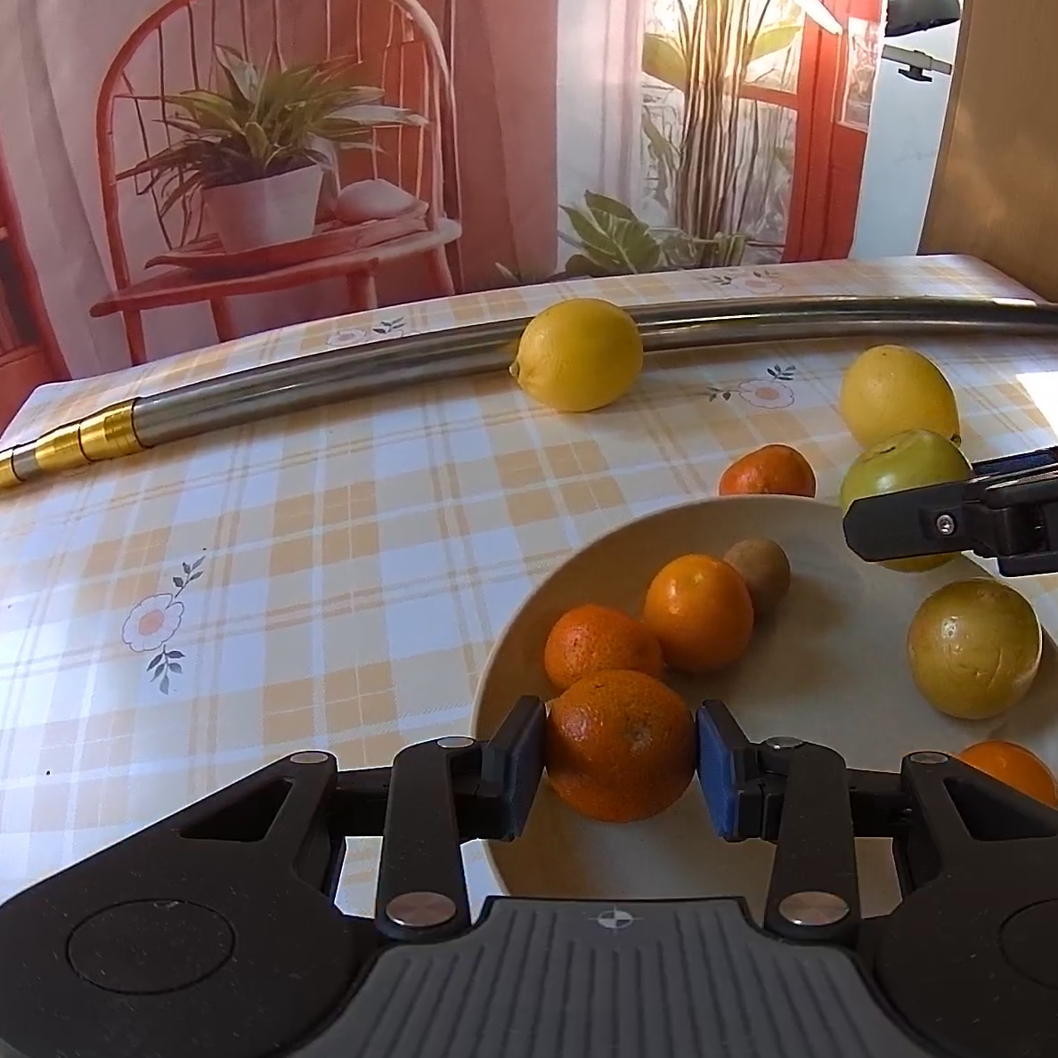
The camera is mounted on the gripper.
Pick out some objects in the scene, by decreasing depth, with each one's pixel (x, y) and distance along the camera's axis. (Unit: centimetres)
1. potted green plant: [257, 151], 53.8 cm
2. yellow fruit: [575, 354], 30.1 cm
3. yellow fruit: [889, 391], 28.0 cm
4. yellow fruit: [974, 647], 18.1 cm

